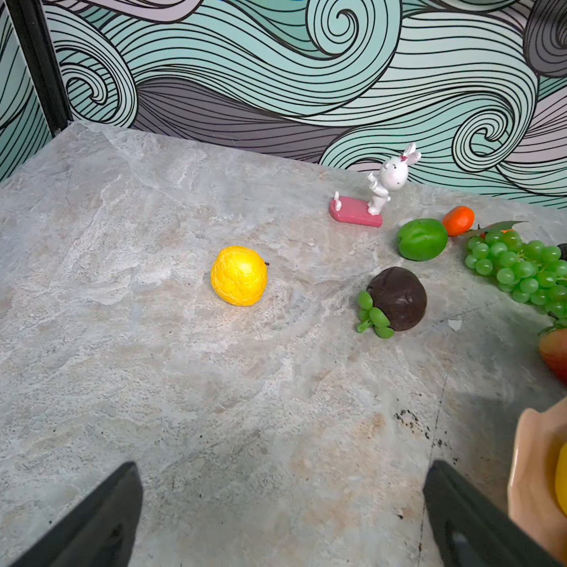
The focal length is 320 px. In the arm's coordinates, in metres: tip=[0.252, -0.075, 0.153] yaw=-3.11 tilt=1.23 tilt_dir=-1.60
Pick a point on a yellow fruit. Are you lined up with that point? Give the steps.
Yellow fruit: at (238, 274)
Spot straight below the gripper: (240, 551)
Error right in the image ≈ -0.021 m
Error up in the image ≈ 0.187 m
Image right, in the arm's axes = (cos(yaw), sin(yaw)) = (cos(-3.11), sin(-3.11)) = (-1.000, -0.032)
Image up, in the arm's axes = (-sin(yaw), cos(yaw)) = (0.032, -1.000)
Move = error right × image right + error up × image up = -0.021 × (-1.000, -0.032) + 0.187 × (0.032, -1.000) = (0.027, -0.186) m
Target = tip + move = (0.252, -0.075) + (0.027, -0.186) = (0.279, -0.261) m
Length of the move = √(0.027² + (-0.186)²) = 0.188 m
Lined up (within 0.02 m)? 0.188 ≥ 0.02, so no
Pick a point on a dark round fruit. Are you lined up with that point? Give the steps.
Dark round fruit: at (395, 299)
Spot straight below the gripper: (240, 551)
Error right in the image ≈ 0.128 m
Error up in the image ≈ 0.173 m
Image right, in the arm's axes = (cos(yaw), sin(yaw)) = (cos(-3.11), sin(-3.11)) = (-1.000, -0.032)
Image up, in the arm's axes = (-sin(yaw), cos(yaw)) = (0.032, -1.000)
Move = error right × image right + error up × image up = 0.128 × (-1.000, -0.032) + 0.173 × (0.032, -1.000) = (-0.122, -0.177) m
Target = tip + move = (0.252, -0.075) + (-0.122, -0.177) = (0.130, -0.252) m
Length of the move = √((-0.122)² + (-0.177)²) = 0.215 m
Lined up (within 0.02 m)? 0.215 ≥ 0.02, so no
